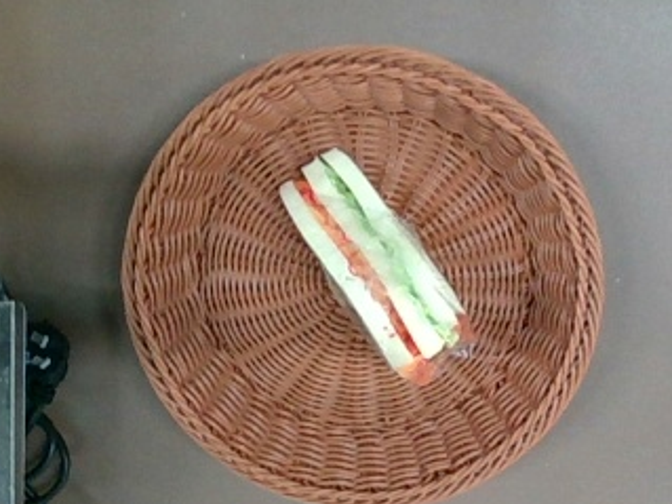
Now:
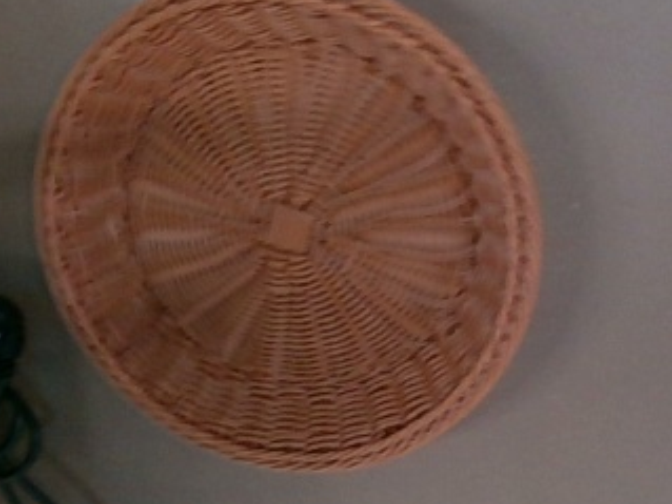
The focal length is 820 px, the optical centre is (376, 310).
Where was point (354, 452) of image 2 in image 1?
[404, 493]
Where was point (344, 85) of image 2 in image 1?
[431, 155]
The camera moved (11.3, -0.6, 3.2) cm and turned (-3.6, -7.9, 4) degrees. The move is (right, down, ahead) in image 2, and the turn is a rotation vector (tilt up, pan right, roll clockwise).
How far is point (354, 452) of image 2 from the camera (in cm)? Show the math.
Same point in image 1: (404, 493)
Lens distortion: small
With the camera's turn undone = (404, 493) rotated by (3.6, 7.9, -4) degrees = (528, 436)
Disparity in x = 528 - 354 = 174 px
Pixels from centre = 528 - 376 = 152 px
Depth = (focal length * move right - pixels from centre * move ahead) / disparity = (820 * 11.3 - 152 * 3.2) / 174 = (9266 - 486.4) / 174 = 8779.6 / 174 = 50.5 cm
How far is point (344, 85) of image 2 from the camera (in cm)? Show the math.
Same point in image 1: (431, 155)
Lens distortion: small
With the camera's turn undone = (431, 155) rotated by (3.6, 7.9, -4) degrees = (535, 90)
Disparity in x = 535 - 344 = 191 px
Pixels from centre = 535 - 376 = 159 px
Depth = (focal length * move right - pixels from centre * move ahead) / disparity = (820 * 11.3 - 159 * 3.2) / 191 = (9266 - 508.8) / 191 = 8757.2 / 191 = 45.8 cm
